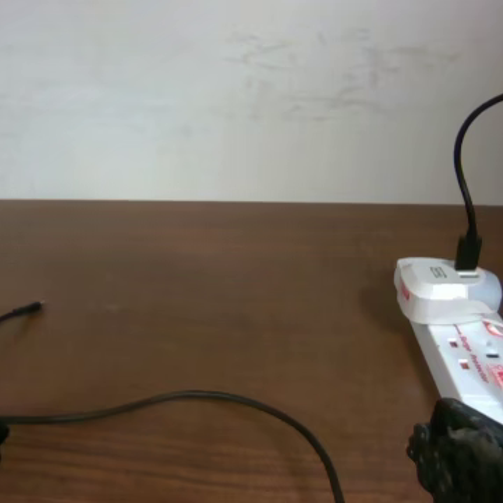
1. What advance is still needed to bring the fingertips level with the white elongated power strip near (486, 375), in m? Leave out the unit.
0.168
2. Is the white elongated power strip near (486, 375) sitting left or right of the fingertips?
right
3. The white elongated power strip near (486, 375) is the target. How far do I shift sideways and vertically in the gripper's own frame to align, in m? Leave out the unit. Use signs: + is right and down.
(0.181, 0.129)
